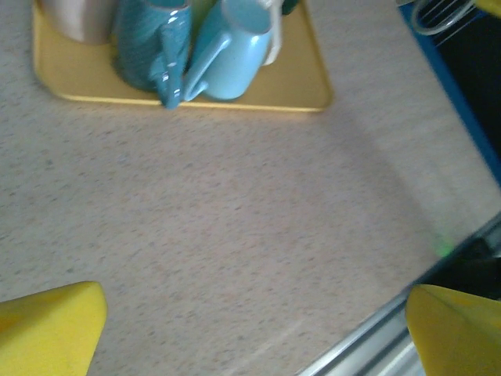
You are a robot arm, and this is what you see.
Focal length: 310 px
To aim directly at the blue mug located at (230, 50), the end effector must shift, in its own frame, up.
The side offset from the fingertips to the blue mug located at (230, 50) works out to 2.7 cm to the left.
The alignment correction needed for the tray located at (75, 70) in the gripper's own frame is 19.4 cm to the left and 3.8 cm up.
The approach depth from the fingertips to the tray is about 27.4 cm.
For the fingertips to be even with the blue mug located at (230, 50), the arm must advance 27.2 cm.
